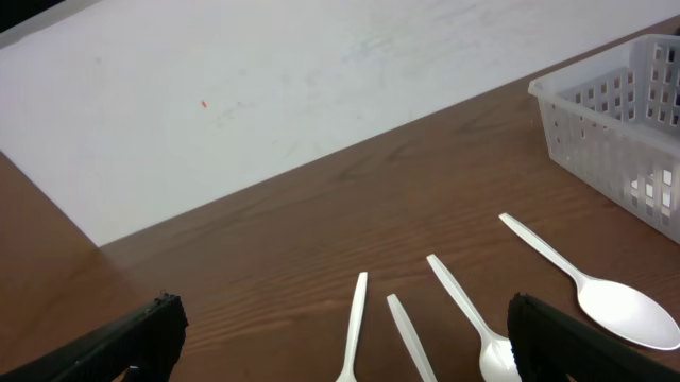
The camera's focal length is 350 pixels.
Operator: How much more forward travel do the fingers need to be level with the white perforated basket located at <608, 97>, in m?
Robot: Close to 0.289 meters.
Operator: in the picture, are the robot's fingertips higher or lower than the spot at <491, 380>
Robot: In the picture, the robot's fingertips appear higher than the spot at <491, 380>.
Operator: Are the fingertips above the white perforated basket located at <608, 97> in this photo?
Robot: No.
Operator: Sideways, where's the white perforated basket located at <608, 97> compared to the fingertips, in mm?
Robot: 274 millimeters to the right to line up with the white perforated basket located at <608, 97>.
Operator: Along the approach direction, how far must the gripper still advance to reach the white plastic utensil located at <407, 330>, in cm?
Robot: Around 12.7 centimeters to go.
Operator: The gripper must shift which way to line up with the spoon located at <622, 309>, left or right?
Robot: right
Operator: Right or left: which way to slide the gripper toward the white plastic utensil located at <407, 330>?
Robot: It's right for the white plastic utensil located at <407, 330>.
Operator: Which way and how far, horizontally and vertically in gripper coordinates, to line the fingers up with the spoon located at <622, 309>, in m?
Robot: The alignment correction needed for the spoon located at <622, 309> in the gripper's own frame is 0.180 meters to the right and 0.092 meters down.
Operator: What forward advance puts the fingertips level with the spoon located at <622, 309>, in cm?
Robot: Approximately 9.3 centimeters.
